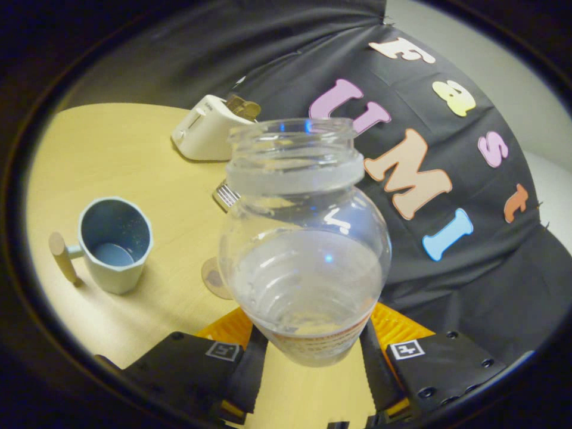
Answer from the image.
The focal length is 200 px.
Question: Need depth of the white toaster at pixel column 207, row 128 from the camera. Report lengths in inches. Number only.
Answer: 15.2

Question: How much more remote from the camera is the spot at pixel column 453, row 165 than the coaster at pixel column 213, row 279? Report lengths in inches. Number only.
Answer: 13.4

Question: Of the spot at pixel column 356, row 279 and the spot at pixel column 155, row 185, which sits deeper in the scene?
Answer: spot at pixel column 155, row 185

